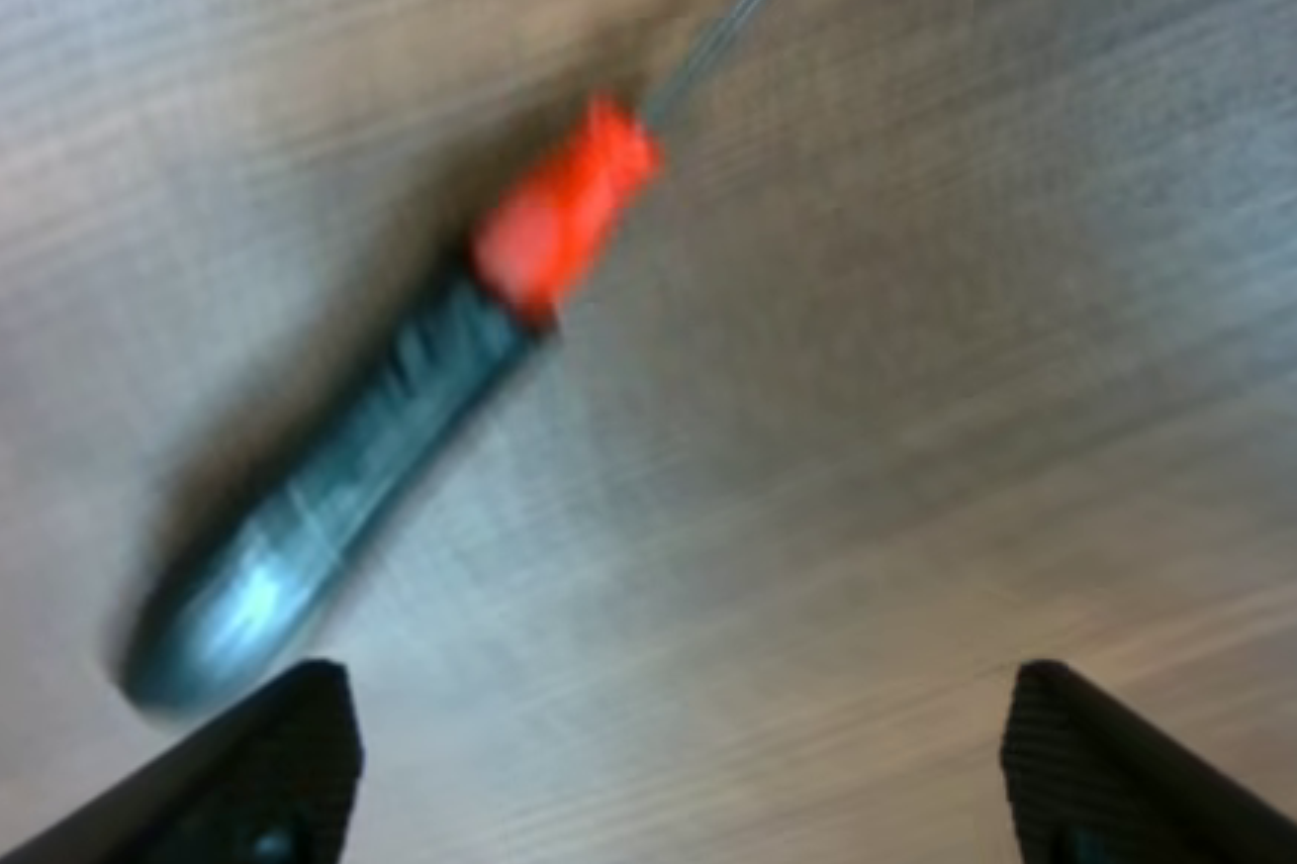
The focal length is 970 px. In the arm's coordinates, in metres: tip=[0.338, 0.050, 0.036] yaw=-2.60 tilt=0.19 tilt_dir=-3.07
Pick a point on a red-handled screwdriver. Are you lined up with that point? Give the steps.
Red-handled screwdriver: at (244, 595)
Spot straight below the gripper: (627, 429)
Gap right in the picture ≈ -0.052 m
Gap up in the picture ≈ -0.012 m
Picture right, in the arm's axes = (cos(yaw), sin(yaw)) = (cos(-2.60), sin(-2.60)) = (-0.857, -0.516)
Picture up, in the arm's axes = (-sin(yaw), cos(yaw)) = (0.516, -0.857)
Move = gap right · picture right + gap up · picture up = -0.052 · (-0.857, -0.516) + (-0.012) · (0.516, -0.857) = (0.038, 0.037) m
Target = tip + move = (0.338, 0.050) + (0.038, 0.037) = (0.376, 0.087) m
Length of the move = √(0.038² + 0.037²) = 0.053 m
Lined up (within 0.02 m)? 0.053 ≥ 0.02, so no
